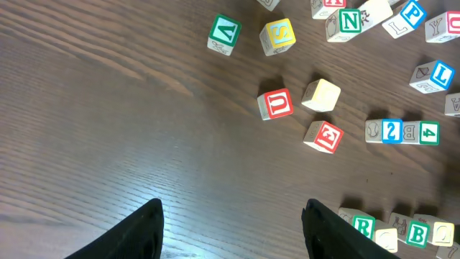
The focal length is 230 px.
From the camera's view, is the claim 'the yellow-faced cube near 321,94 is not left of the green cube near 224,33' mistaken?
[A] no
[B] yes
A
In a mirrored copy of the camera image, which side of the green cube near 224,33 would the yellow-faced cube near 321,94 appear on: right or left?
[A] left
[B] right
A
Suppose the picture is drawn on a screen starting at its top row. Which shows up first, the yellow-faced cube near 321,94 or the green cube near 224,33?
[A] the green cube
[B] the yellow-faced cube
A
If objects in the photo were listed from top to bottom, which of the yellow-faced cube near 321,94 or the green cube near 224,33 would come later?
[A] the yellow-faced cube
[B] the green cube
A
